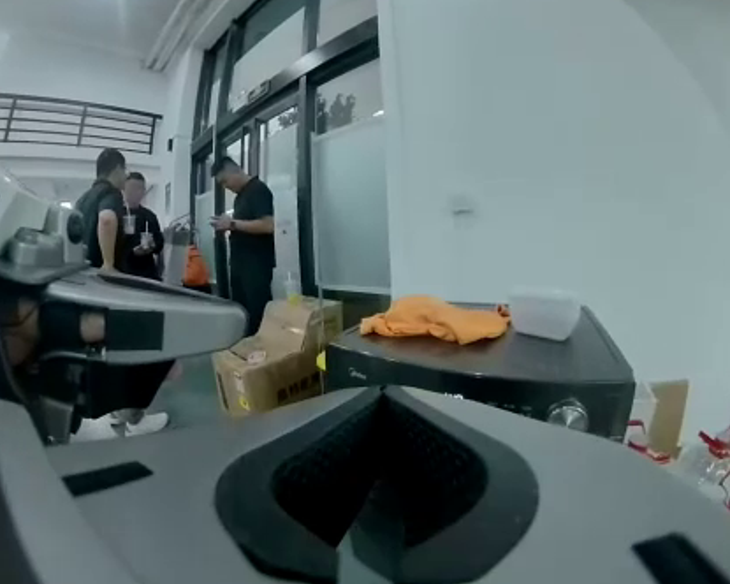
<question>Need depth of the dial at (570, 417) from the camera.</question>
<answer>roughly 0.311 metres</answer>
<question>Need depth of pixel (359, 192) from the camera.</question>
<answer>roughly 1.754 metres</answer>
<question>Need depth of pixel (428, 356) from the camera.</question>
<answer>roughly 0.492 metres</answer>
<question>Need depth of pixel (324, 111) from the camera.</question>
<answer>roughly 1.852 metres</answer>
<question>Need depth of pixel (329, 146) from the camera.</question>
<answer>roughly 1.853 metres</answer>
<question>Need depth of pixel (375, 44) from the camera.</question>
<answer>roughly 1.426 metres</answer>
